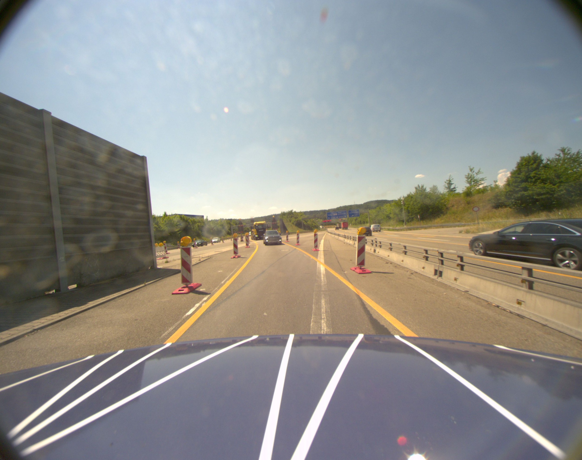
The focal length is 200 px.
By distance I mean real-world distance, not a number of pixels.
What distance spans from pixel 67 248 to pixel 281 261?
833 centimetres

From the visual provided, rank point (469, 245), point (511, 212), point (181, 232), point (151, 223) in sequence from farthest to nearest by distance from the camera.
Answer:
1. point (181, 232)
2. point (511, 212)
3. point (469, 245)
4. point (151, 223)

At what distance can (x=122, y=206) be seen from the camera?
9.08m

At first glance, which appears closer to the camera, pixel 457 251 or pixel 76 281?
pixel 76 281

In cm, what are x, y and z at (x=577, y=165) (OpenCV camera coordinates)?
(4059, -953, 2906)

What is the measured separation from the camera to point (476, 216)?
4007 centimetres

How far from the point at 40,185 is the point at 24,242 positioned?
5.86 ft

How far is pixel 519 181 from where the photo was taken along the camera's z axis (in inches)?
1317

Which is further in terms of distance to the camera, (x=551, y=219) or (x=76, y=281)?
(x=551, y=219)

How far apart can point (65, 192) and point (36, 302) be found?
11.7 ft

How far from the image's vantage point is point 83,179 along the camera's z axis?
7.55 meters

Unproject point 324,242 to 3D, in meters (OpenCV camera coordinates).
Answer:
(3.60, 1.15, 22.62)

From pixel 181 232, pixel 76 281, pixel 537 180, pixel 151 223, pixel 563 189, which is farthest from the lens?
pixel 181 232

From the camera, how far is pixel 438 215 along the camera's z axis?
47.6m

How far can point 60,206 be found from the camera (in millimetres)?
6715

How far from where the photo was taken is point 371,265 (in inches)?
343

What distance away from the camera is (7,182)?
18.3ft

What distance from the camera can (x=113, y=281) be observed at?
26.9 ft

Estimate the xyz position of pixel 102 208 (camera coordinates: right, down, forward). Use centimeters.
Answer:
(-757, -94, 816)

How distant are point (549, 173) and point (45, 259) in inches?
2058

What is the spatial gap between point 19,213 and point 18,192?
0.60 metres

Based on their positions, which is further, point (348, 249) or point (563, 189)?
point (563, 189)

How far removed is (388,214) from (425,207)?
88.4 feet
